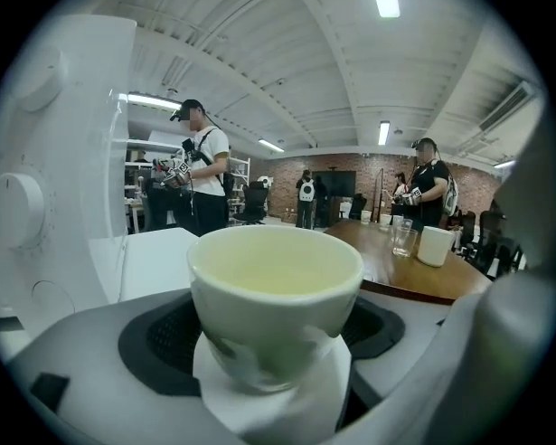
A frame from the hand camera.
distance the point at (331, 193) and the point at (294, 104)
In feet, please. 8
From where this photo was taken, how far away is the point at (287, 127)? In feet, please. 11
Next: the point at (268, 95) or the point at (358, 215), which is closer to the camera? point at (268, 95)
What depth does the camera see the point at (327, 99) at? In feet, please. 7
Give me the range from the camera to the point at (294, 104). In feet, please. 8
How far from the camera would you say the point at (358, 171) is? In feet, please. 12
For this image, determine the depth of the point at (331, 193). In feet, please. 12
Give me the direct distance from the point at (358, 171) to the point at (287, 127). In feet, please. 8
